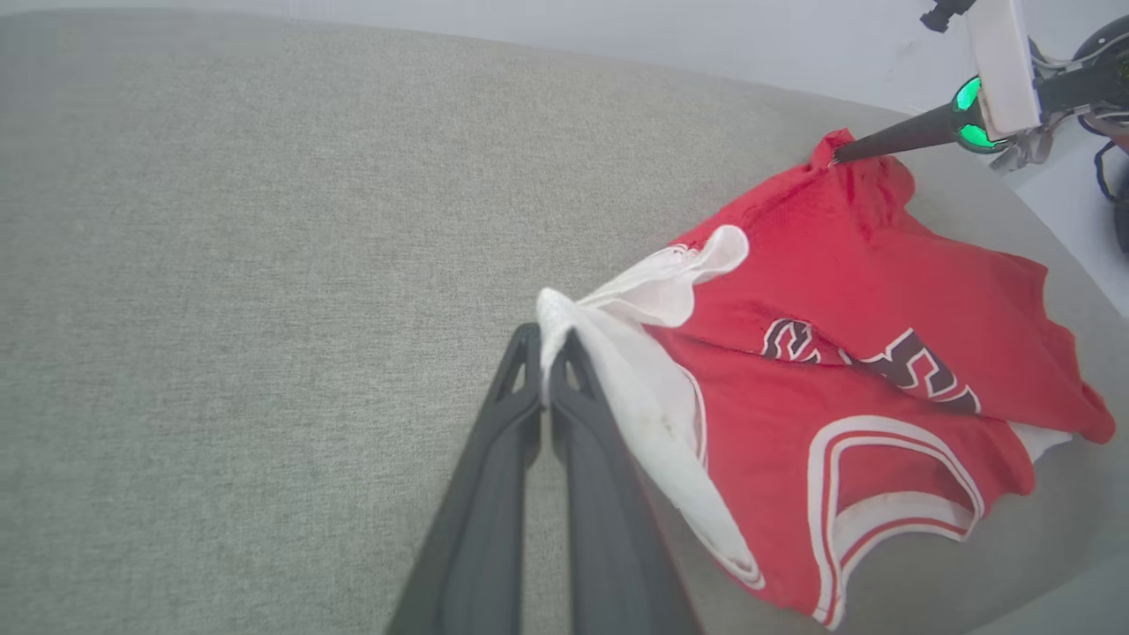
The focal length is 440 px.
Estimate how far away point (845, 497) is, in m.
0.23
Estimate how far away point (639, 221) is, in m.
0.29
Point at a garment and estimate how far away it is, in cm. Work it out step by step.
Position in the image: (868, 351)
Edge pixels: (728, 204), (959, 539)
Apparent span = sqrt((959 - 728)^2 + (539 - 204)^2) = 407 px
True span: about 24.8 cm
Distance = focal length * true span / apparent span = 440 * 24.8 / 407 = 26.8 cm
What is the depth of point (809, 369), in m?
0.25
